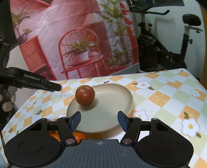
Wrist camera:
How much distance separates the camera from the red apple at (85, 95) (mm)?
Estimated at 267 millimetres.
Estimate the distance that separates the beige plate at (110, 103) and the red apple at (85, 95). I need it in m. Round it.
Looks like 0.08 metres.
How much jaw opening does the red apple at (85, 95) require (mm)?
60 millimetres wide.
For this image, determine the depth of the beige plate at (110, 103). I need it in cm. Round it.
It's about 28 centimetres away.
